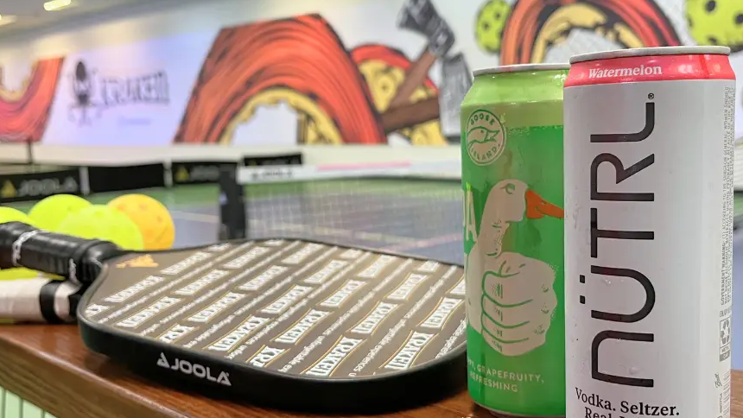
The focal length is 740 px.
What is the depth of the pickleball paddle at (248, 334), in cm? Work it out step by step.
Opposite edges: (79, 324), (466, 324)
Physical span ≈ 33.9 cm
Span in pixels = 466 - 79 = 387 px
Distance = focal length · physical span / span in pixels = 740 · 33.9 / 387 = 64.8 cm
